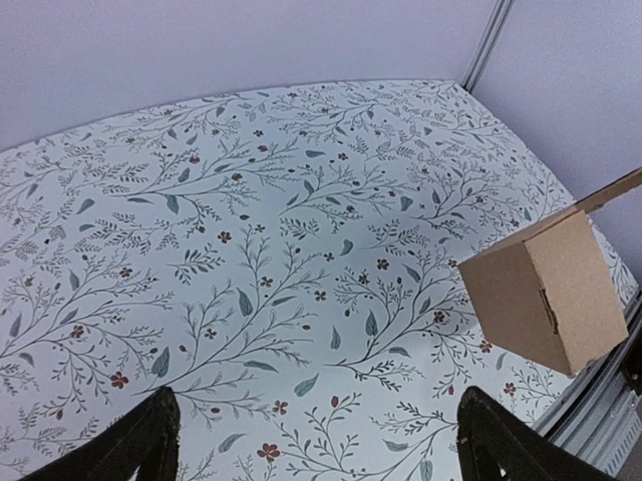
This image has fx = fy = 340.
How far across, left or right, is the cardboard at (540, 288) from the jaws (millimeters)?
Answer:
From here, 132 mm to the right.
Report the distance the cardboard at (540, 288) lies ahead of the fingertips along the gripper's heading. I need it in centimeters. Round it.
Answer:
Roughly 8 cm ahead of the tips.
